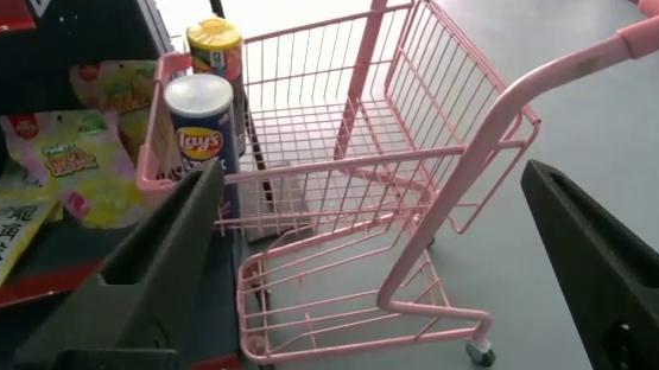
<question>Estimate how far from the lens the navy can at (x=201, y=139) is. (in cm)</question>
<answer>42.3cm</answer>
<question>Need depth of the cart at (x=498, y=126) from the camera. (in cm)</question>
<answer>39.6cm</answer>
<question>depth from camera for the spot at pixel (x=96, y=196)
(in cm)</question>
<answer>63.4cm</answer>
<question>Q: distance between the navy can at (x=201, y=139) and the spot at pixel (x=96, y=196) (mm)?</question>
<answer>323mm</answer>
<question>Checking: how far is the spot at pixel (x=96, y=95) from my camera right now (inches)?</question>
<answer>27.1in</answer>
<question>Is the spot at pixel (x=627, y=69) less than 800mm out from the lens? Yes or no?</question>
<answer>no</answer>
